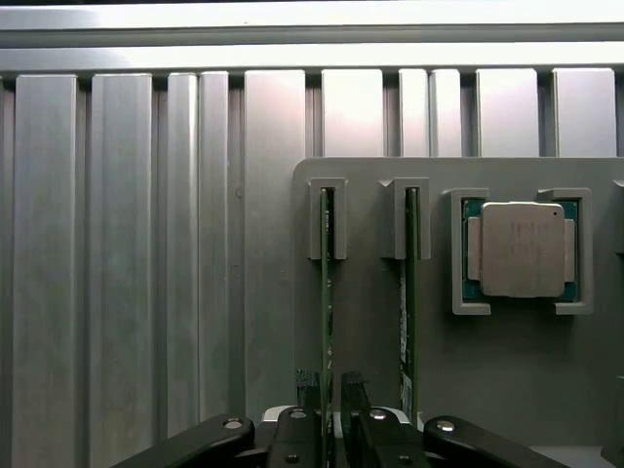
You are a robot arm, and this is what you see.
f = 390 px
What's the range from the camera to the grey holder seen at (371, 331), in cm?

Approximately 18.5 cm.

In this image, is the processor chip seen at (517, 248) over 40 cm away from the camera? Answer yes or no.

no

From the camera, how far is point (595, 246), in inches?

The camera is 7.3 in from point (595, 246).

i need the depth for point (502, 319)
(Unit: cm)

I'd say 18.4 cm.

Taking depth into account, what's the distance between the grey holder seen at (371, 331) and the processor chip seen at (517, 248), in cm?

approx 7.6 cm

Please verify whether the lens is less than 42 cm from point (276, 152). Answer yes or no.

yes

